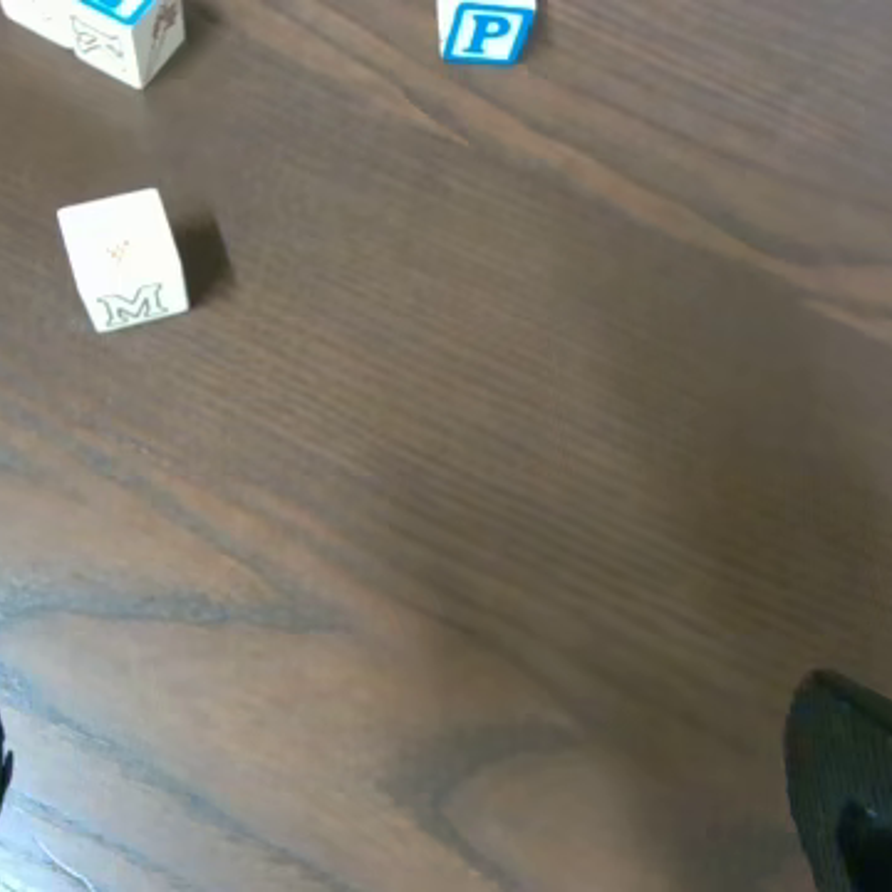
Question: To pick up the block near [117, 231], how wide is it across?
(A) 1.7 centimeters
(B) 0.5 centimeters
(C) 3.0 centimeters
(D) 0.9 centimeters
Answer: (C)

